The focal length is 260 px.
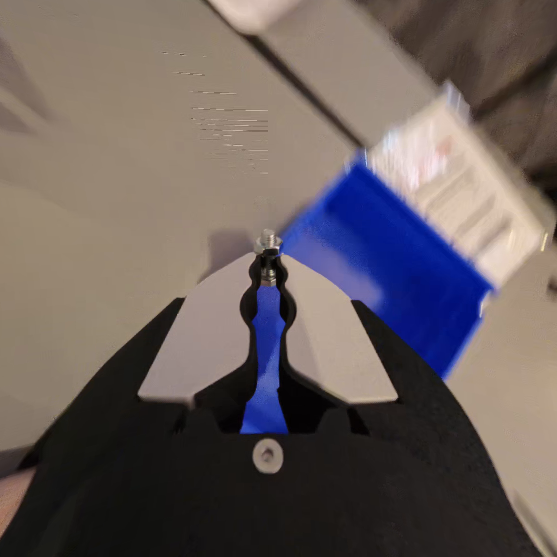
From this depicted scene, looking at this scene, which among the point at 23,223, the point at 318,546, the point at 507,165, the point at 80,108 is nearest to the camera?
the point at 318,546

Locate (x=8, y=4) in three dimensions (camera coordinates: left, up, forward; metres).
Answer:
(0.313, 0.317, 0.285)

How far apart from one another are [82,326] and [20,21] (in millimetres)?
361

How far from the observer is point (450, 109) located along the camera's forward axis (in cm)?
41.7

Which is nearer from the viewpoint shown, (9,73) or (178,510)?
(178,510)

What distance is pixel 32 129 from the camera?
282mm

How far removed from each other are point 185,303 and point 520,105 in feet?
7.016

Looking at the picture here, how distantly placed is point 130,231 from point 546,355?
68.4 centimetres

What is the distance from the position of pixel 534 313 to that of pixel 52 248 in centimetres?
72.6

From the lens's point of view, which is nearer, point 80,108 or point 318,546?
point 318,546

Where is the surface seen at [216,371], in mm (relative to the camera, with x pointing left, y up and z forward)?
(17, -25, 68)

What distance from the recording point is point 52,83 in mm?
290

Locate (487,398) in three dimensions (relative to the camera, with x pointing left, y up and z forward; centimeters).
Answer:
(-33.0, -19.0, 42.3)

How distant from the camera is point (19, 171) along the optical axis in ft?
0.906

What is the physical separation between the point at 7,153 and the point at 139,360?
37.1cm

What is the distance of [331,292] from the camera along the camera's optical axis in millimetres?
99

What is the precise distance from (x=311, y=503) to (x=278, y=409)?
0.309 metres

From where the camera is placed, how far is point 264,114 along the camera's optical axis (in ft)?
1.139

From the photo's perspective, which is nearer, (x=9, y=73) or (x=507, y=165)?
(x=9, y=73)

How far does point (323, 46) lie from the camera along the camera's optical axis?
0.376m

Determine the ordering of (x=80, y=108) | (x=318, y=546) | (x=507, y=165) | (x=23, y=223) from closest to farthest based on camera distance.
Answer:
(x=318, y=546) < (x=23, y=223) < (x=80, y=108) < (x=507, y=165)

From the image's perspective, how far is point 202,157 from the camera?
32.4cm

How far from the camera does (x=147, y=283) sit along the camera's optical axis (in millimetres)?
299
